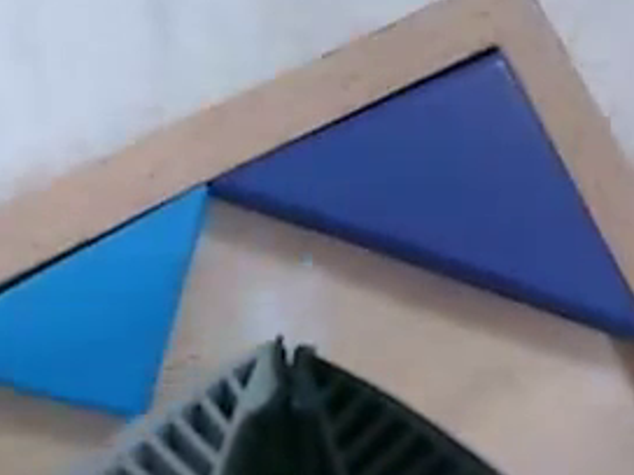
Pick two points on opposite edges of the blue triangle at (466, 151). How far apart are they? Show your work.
Real size ≈ 3.3 cm
Endpoints: (427, 267), (500, 53)
Size in the image = √((500 - 427)² + (267 - 53)²) = 226 px
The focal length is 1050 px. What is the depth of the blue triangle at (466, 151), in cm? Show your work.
Depth = focal length · real size / size in the image = 1050 · 3.3 / 226 = 15.3 cm
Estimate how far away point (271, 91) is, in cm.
15.0
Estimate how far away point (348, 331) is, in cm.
15.0
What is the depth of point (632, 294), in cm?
14.9
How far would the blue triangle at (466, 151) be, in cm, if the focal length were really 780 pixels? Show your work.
Depth = focal length · real size / size in the image = 780 · 3.3 / 226 = 11.4 cm
